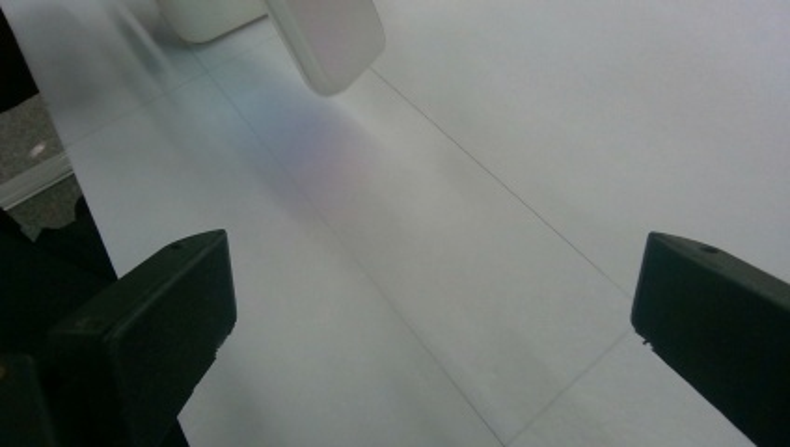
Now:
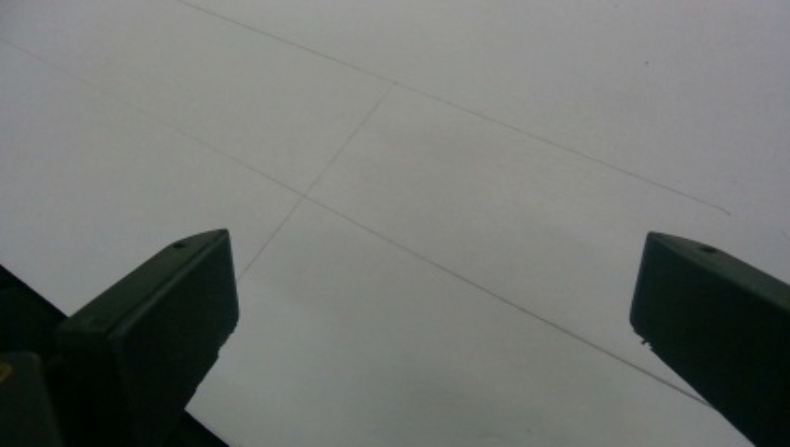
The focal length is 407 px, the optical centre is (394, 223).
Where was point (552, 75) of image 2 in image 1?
out of view
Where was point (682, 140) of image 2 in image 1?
out of view
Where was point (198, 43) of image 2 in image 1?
[412, 161]
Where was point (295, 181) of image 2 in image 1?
[494, 414]
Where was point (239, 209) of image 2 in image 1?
[420, 426]
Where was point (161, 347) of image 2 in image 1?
on the gripper
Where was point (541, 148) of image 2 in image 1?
out of view
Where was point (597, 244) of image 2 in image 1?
out of view
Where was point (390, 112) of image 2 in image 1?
[633, 355]
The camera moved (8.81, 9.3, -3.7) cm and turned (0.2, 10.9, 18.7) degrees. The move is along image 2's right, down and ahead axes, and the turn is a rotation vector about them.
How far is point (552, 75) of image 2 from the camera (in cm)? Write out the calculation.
In image 1: out of view, so can't triangulate
Depth by eye ≈ 24.3 cm
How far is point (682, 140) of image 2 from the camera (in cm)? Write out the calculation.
In image 1: out of view, so can't triangulate
Depth by eye ≈ 21.5 cm
